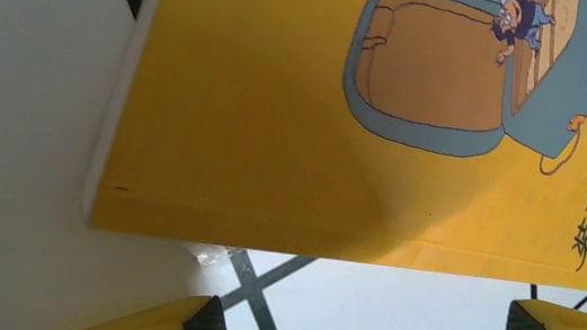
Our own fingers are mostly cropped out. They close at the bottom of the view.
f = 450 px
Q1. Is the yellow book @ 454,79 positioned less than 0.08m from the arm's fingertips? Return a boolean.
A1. true

